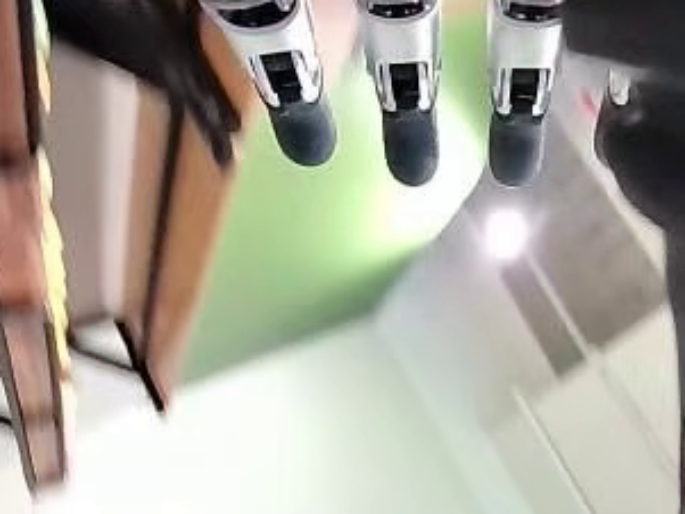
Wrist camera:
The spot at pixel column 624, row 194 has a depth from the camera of 7.0 centimetres.
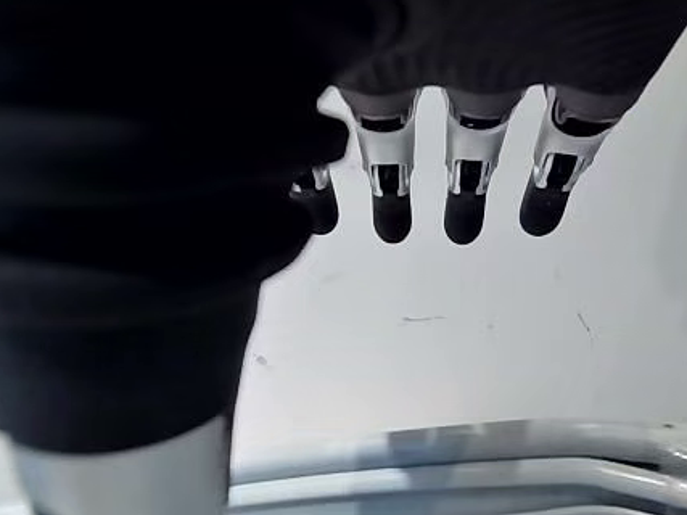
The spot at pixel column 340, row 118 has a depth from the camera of 6.8 centimetres.
